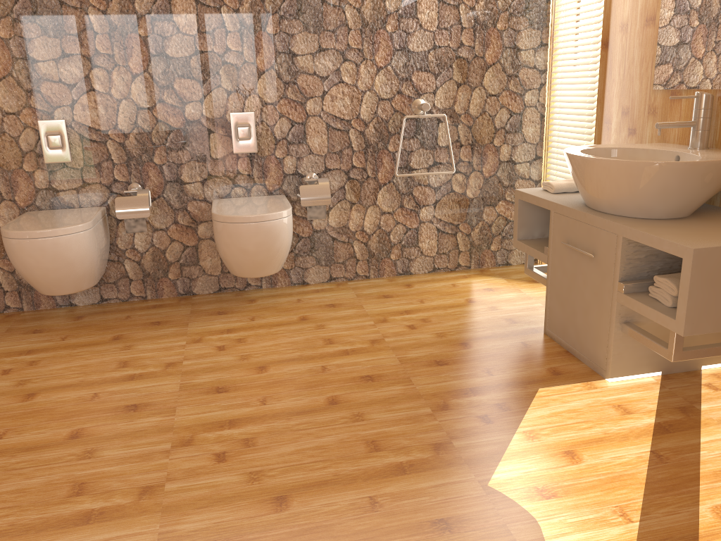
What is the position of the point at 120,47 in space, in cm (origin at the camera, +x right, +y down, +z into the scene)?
(-112, -104, 290)

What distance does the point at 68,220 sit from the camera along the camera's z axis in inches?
109

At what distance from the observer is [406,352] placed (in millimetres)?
2524

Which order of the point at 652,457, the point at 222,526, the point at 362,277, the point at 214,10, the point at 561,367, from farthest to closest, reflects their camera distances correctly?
the point at 362,277 → the point at 214,10 → the point at 561,367 → the point at 652,457 → the point at 222,526

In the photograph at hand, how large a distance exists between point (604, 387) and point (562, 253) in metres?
0.55

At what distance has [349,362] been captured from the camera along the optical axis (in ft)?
8.04

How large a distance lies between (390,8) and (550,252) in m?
1.49

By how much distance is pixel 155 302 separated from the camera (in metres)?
3.23

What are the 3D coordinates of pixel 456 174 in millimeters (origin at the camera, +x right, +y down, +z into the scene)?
(526, -526, 3416)

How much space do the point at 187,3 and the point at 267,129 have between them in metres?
0.68

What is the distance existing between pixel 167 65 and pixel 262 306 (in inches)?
48.7

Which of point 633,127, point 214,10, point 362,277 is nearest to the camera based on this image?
point 633,127

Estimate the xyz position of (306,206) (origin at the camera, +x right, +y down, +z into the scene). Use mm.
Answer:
(-271, -324, 3138)

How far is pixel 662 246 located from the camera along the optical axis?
1876mm

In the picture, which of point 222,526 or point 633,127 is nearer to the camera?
point 222,526

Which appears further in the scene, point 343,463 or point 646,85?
point 646,85

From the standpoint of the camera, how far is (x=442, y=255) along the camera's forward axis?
3.53 m

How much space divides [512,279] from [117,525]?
2.42 metres

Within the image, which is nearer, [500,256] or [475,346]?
[475,346]

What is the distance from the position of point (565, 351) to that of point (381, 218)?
1299 mm

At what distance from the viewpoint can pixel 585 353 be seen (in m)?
2.36

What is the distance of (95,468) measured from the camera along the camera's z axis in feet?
5.94

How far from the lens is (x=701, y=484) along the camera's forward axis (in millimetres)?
1649
